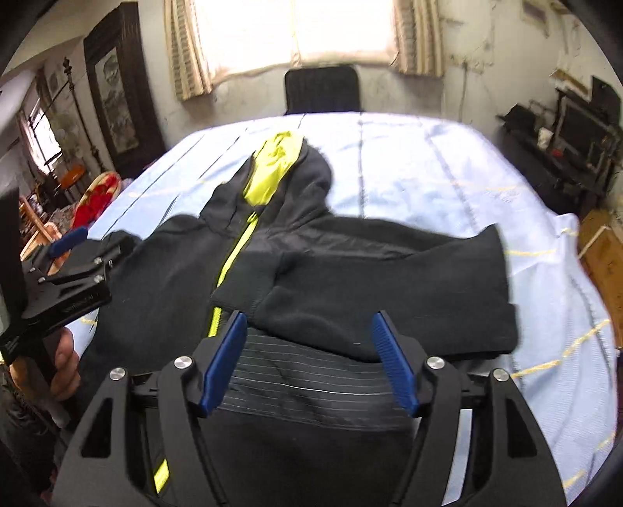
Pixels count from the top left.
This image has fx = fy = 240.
Along the camera's viewing axis, the surface at (446, 352) is 141 millimetres out.
Along the camera's viewing axis, the surface at (118, 305) is 220 millimetres out.
Along the camera's viewing axis, the surface at (408, 302) is 180 millimetres out.
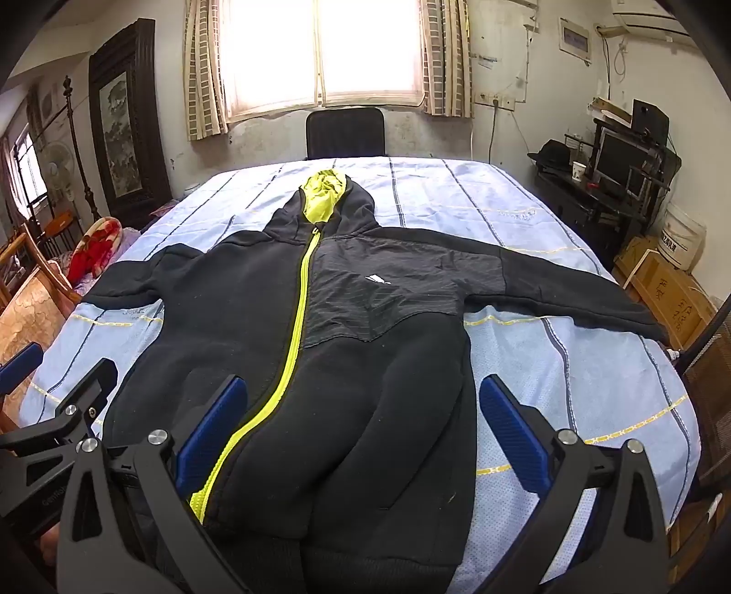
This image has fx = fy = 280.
Along the camera's viewing axis, the surface at (340, 250) is 359 millimetres out.
Along the camera's viewing axis, the surface at (325, 67) is 1097 millimetres out.
Along the camera's viewing axis, the surface at (407, 290) is 269 millimetres out.
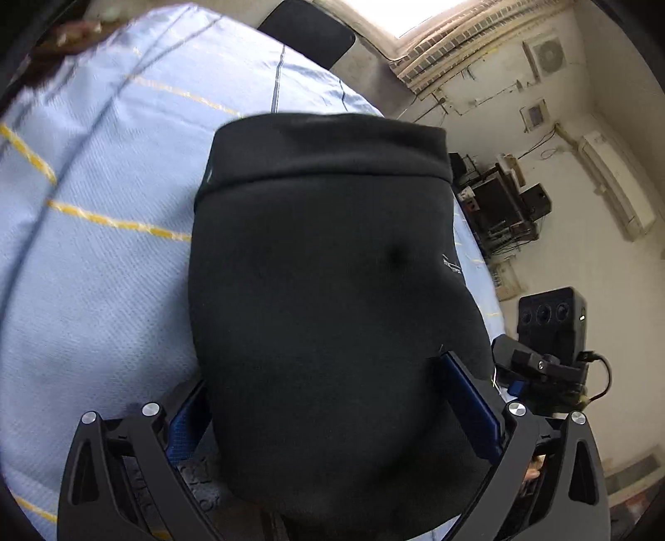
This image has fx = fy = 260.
Along the camera's viewing axis, the surface at (466, 399) is 80 millimetres out.
Along the camera's viewing axis, the surface at (181, 319) is 111 millimetres out.
Along the camera's viewing axis, the surface at (360, 65) is 945 millimetres out.
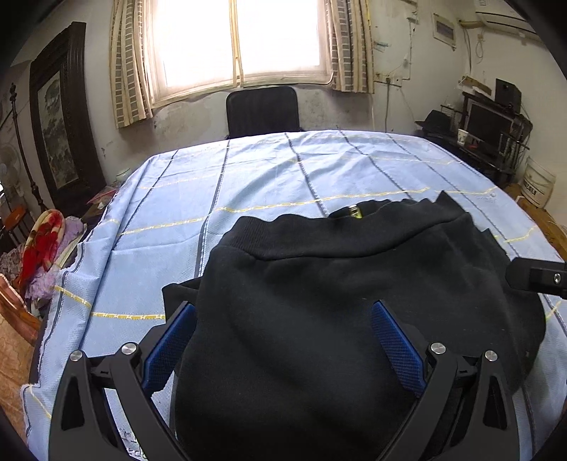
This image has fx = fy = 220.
Along the camera's viewing axis, the surface at (275, 246) is 176 millimetres out.
Along the camera's viewing axis, the surface at (456, 326) is 112 millimetres out.
Along the camera's viewing axis, the surface at (303, 298) is 146 millimetres out.
